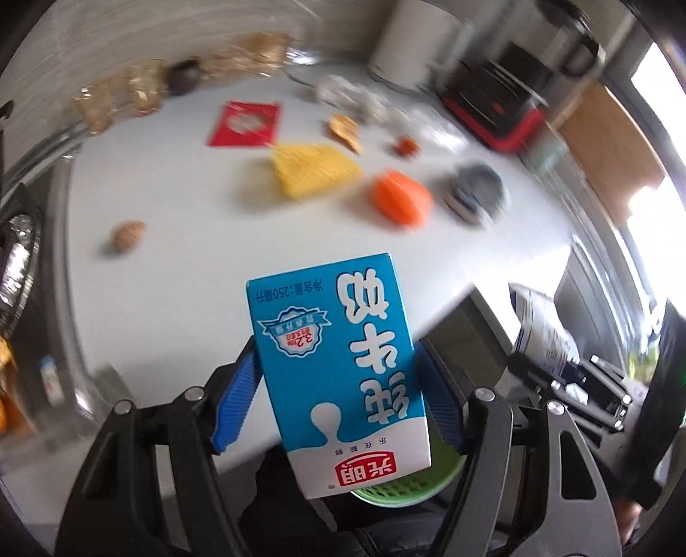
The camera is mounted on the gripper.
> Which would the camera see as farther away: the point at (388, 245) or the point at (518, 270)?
The point at (518, 270)
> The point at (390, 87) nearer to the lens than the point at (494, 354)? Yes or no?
No
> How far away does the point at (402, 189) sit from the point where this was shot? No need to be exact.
28 centimeters
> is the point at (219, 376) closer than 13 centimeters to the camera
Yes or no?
Yes
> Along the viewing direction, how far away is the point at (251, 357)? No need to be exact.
10 centimeters
